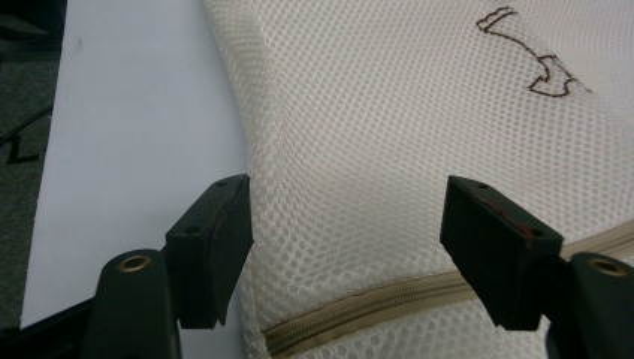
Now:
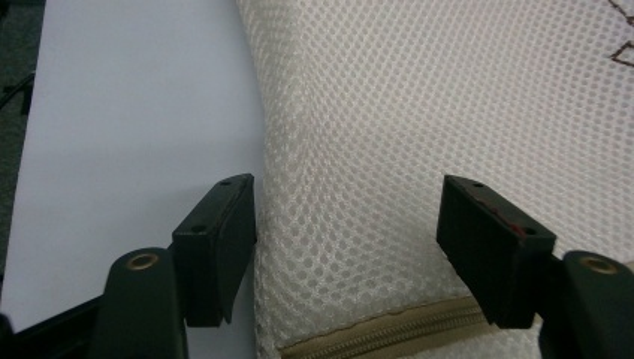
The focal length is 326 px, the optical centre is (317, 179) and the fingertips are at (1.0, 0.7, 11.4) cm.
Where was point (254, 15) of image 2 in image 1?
[236, 65]
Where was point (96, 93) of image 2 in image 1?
[103, 133]
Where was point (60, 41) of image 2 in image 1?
[73, 91]
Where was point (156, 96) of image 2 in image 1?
[154, 134]
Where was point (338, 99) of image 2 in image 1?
[308, 129]
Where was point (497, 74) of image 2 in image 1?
[440, 104]
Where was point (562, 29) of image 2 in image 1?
[489, 67]
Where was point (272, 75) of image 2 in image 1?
[252, 111]
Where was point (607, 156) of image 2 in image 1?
[532, 166]
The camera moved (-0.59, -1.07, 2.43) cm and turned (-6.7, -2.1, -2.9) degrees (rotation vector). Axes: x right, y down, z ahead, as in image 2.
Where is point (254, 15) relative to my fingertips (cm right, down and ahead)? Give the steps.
Match in image 1: (236, 65)
Lens distortion: small
Corrected for the turn = (236, 65) rotated by (6.7, 2.1, 2.9) degrees = (252, 17)
Shift in x = 252 - 254 = -2 px, too small to triangulate
Estimated depth ≈ 13.6 cm
Right of the camera = (x - centre x) · depth / focal length = (254 - 317) · 13.6 / 326 = -2.6 cm
Down from the camera = (y - centre y) · depth / focal length = (15 - 179) · 13.6 / 326 = -6.8 cm
Offset = (right, down, depth) - fingertips = (-2.6, -6.8, 13.6) - (1.0, 0.7, 11.4) = (-3.6, -7.5, 2.2) cm
If I closed now, would that point be between the fingertips? no
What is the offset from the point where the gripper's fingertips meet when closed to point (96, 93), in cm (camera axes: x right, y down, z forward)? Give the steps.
Match in image 1: (103, 133)
Lens distortion: small
Corrected for the turn = (103, 133) rotated by (6.7, 2.1, 2.9) degrees = (118, 84)
Shift in x = 118 - 96 = 22 px
Pixels from centre = 118 - 317 = -199 px
Depth = (focal length · move right - pixels from centre · move ahead) / shift = (326 · (-0.59) - (-199) · 2.43) / 22 = (-192.34 - (-483.57)) / 22 = 291.23 / 22 = 13.2 cm
Right of the camera = (x - centre x) · depth / focal length = (96 - 317) · 13.2 / 326 = -8.9 cm
Down from the camera = (y - centre y) · depth / focal length = (93 - 179) · 13.2 / 326 = -3.5 cm
Offset = (right, down, depth) - fingertips = (-8.9, -3.5, 13.2) - (1.0, 0.7, 11.4) = (-9.9, -4.2, 1.8) cm
If I closed now, would that point be between the fingertips? no
